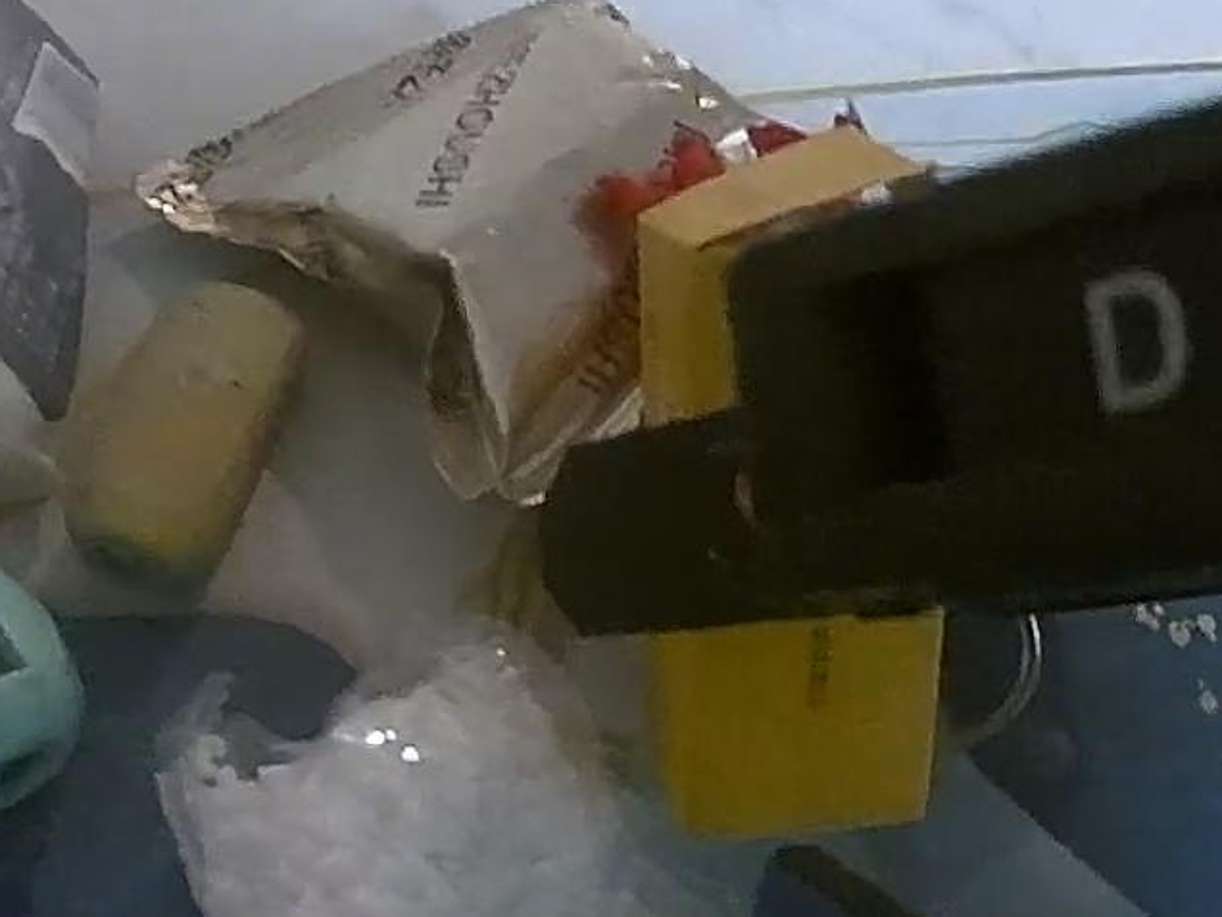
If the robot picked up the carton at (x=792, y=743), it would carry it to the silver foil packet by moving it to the left in the frame.
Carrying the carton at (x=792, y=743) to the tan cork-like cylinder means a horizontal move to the left in the frame.
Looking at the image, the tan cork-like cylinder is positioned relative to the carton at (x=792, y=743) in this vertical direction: up.
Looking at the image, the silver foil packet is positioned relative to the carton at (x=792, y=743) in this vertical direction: up.
